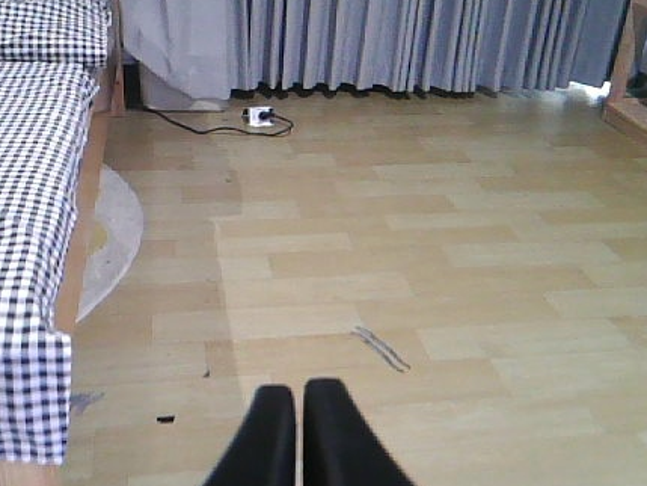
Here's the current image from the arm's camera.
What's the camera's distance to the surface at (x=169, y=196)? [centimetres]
227.8 cm, roughly.

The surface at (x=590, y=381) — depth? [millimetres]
Roughly 1651 mm.

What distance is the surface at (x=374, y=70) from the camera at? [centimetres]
Roughly 321.7 cm.

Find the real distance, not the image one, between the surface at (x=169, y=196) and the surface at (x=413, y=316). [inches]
It's about 35.1 in.

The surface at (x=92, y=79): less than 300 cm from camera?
Yes.

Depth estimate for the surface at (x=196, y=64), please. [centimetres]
I'd say 285.2 cm.

